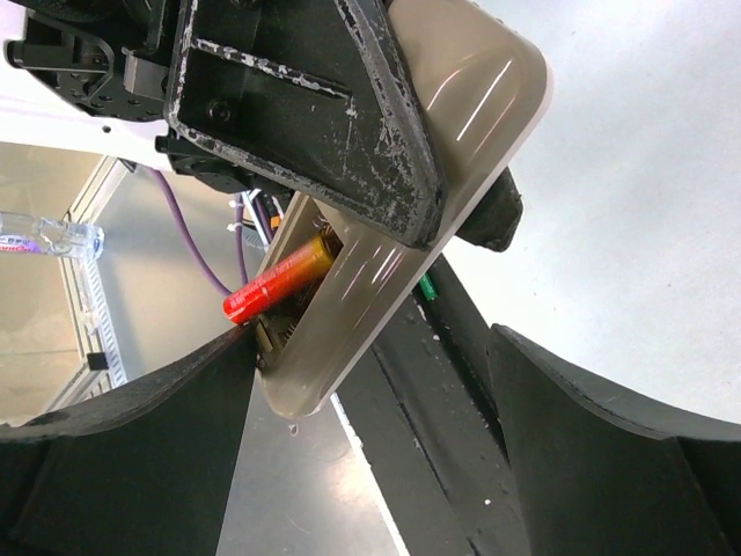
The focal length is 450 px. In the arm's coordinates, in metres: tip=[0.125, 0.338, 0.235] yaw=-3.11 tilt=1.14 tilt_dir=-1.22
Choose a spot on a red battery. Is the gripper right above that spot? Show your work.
Red battery: pixel (307, 263)
Spot straight below the gripper: (371, 332)
Gap right in the picture ≈ 0.001 m
Gap up in the picture ≈ 0.019 m
Picture right, in the arm's axes = (cos(yaw), sin(yaw)) = (cos(-3.11), sin(-3.11)) = (-1.000, -0.032)
Picture up, in the arm's axes = (-sin(yaw), cos(yaw)) = (0.032, -1.000)
Move = gap right × picture right + gap up × picture up = 0.001 × (-1.000, -0.032) + 0.019 × (0.032, -1.000) = (0.000, -0.019) m
Target = tip + move = (0.125, 0.338) + (0.000, -0.019) = (0.125, 0.319) m
Distance to move = √(0.000² + (-0.019)²) = 0.019 m
Lined up (within 0.02 m)? 0.019 < 0.02, so yes
